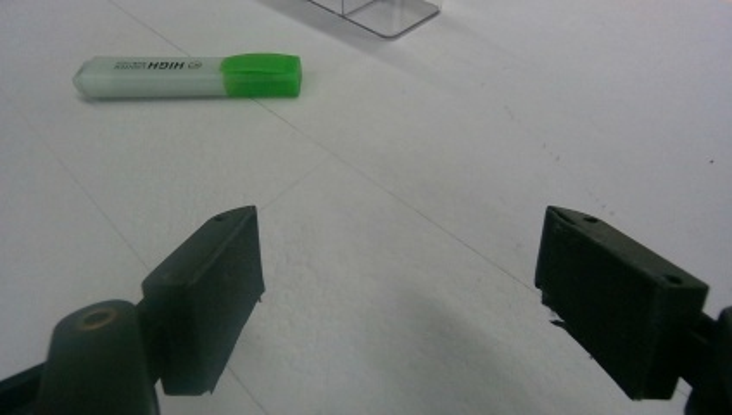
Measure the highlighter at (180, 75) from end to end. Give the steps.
Physical span ≈ 12.1 cm
Endpoints: (75, 77), (301, 74)
Span in pixels = √((301 - 75)² + (77 - 74)²) = 226 px
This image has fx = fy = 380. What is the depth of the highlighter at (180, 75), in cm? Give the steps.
Depth = focal length × physical span / span in pixels = 380 × 12.1 / 226 = 20.3 cm
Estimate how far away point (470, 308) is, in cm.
13.9
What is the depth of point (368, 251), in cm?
15.3
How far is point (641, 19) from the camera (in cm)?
26.4
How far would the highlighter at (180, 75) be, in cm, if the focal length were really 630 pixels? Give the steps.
Depth = focal length × physical span / span in pixels = 630 × 12.1 / 226 = 33.7 cm
